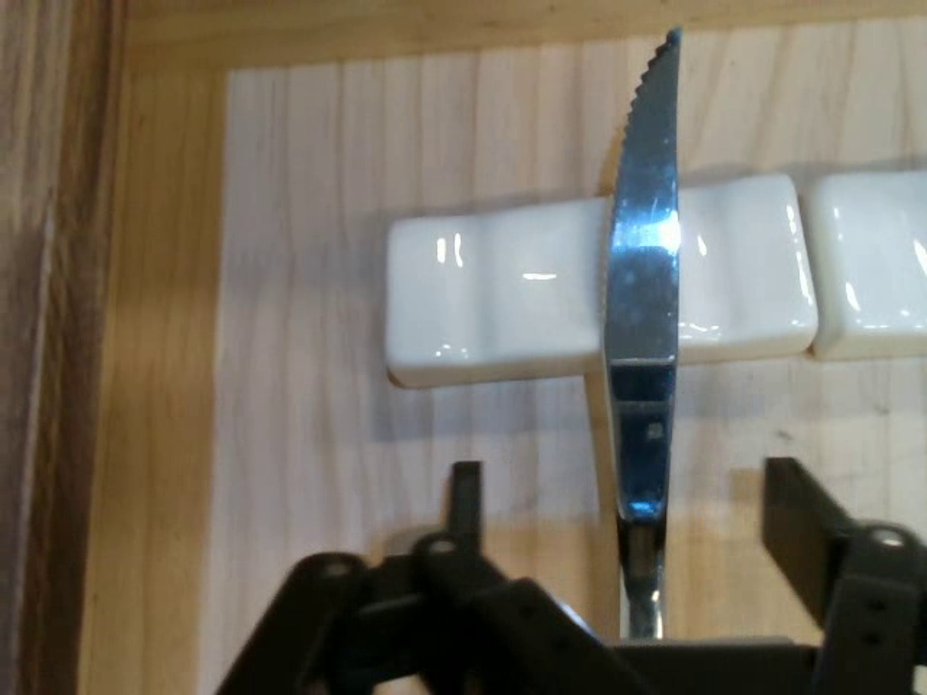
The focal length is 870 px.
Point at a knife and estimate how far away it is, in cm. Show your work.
Position in the image: (642, 288)
Edge pixels: (604, 333), (677, 334)
Size in the image = sqrt((677 - 604)**2 + (334 - 333)**2) = 73 px
Physical size ~ 1.8 cm
Distance = focal length * physical size / size in the image = 870 * 1.8 / 73 = 21.5 cm
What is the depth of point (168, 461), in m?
0.27
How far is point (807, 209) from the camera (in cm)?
23.0
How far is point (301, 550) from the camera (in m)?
0.26
